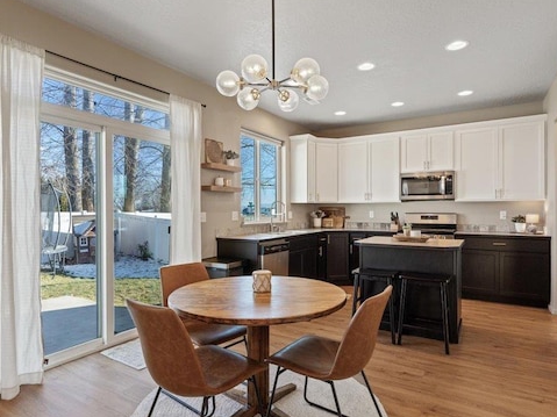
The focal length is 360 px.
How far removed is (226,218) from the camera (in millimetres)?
4575

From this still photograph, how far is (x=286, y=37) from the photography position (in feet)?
10.4

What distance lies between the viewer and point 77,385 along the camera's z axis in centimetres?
259

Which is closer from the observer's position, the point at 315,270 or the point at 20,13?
the point at 20,13

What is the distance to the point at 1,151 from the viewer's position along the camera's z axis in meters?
2.48

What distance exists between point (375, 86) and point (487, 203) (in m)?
2.58

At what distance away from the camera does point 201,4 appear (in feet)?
8.83

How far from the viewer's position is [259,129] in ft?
17.4

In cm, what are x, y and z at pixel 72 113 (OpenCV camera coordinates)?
(-171, -79, 307)

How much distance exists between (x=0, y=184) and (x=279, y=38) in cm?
240

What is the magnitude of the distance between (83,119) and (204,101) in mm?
1446

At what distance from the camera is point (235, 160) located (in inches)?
180

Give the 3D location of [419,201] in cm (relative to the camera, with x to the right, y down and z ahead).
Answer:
(229, -11, 573)

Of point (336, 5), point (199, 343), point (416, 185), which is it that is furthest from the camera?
point (416, 185)

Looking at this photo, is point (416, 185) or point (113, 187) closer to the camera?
point (113, 187)

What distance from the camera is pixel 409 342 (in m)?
3.33

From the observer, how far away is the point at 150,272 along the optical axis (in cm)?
377

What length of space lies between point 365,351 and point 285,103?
171 cm

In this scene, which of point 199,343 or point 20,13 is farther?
point 20,13

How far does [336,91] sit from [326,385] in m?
3.46

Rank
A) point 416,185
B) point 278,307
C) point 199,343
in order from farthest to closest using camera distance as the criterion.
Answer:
1. point 416,185
2. point 199,343
3. point 278,307

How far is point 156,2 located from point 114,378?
9.17 feet

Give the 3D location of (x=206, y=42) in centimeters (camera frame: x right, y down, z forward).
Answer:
(-64, -148, 328)
